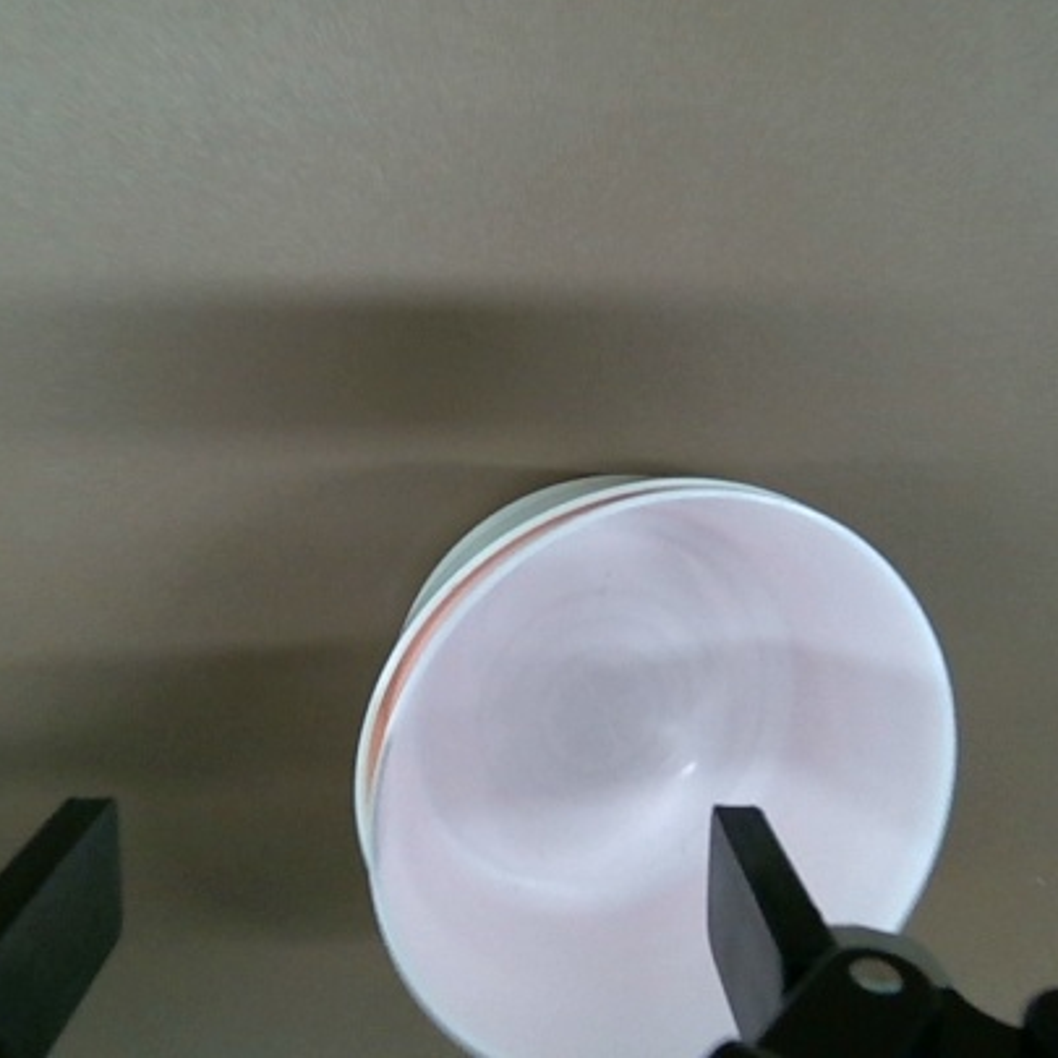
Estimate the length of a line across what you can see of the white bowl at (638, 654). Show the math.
Actual size ~ 12.8 cm
Edge pixels: (359, 766), (952, 766)
Apparent size = 952 - 359 = 593 px
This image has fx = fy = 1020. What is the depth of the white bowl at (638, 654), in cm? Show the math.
Depth = focal length * actual size / apparent size = 1020 * 12.8 / 593 = 22.0 cm
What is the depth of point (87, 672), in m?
0.23
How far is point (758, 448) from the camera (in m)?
0.24
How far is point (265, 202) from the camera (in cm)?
21.1
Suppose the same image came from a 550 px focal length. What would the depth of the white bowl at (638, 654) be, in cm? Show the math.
Depth = focal length * actual size / apparent size = 550 * 12.8 / 593 = 11.9 cm
